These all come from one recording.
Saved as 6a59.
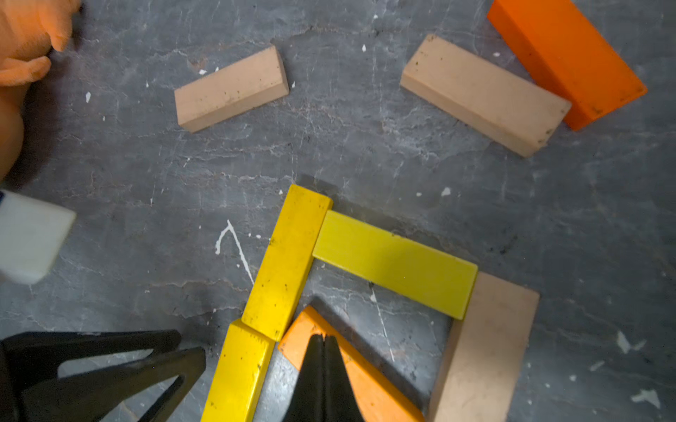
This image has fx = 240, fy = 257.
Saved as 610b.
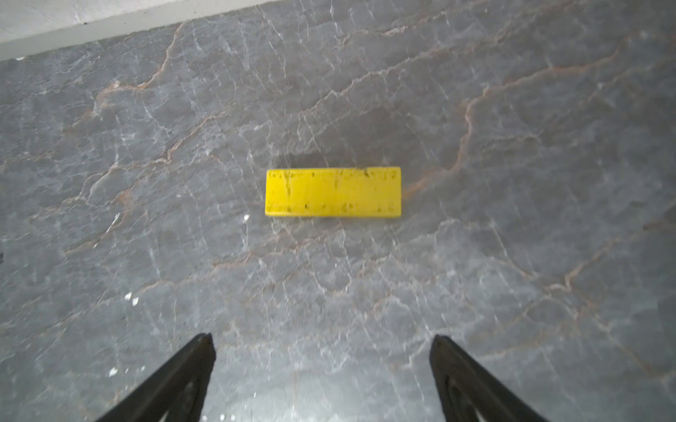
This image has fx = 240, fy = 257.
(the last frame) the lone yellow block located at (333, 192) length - 0.090m.
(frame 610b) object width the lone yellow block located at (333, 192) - 0.030m.
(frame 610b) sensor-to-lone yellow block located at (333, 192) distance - 0.156m.
